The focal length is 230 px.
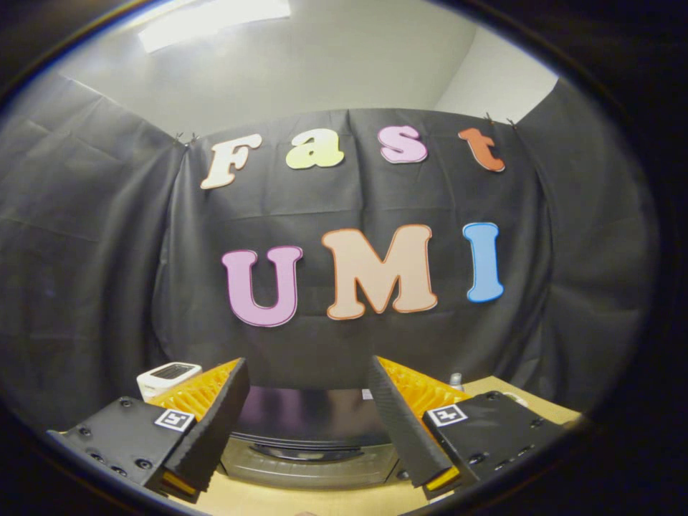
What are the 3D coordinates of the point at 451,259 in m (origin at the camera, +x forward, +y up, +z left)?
(0.711, -0.001, -0.353)

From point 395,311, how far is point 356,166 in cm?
58.2

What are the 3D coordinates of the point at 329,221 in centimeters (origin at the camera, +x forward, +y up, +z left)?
(73.3, 13.1, 4.4)

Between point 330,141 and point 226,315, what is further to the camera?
point 330,141

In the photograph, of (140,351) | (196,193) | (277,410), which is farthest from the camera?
(196,193)

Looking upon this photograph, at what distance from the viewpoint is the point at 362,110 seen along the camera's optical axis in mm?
895

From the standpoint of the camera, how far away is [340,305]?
0.679 meters

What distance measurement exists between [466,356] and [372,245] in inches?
21.62

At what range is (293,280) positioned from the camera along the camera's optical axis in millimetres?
695

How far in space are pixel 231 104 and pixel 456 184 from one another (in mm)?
1818

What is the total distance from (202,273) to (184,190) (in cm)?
47.8

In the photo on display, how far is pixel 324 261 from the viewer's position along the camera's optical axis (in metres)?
0.703

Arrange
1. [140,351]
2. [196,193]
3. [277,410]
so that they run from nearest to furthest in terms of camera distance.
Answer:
[277,410] → [140,351] → [196,193]

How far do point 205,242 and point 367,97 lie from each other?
180.4cm

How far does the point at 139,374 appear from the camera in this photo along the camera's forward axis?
0.532m

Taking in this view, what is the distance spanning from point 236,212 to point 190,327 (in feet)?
1.700

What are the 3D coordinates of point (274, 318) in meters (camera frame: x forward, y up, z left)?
(0.677, -0.214, 0.209)

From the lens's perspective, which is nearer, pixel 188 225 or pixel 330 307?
pixel 330 307

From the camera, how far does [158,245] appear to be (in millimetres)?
748

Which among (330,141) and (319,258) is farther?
(330,141)

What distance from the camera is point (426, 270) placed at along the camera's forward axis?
698 millimetres

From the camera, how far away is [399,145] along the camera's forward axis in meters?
0.825

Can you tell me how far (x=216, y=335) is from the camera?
2.225 feet
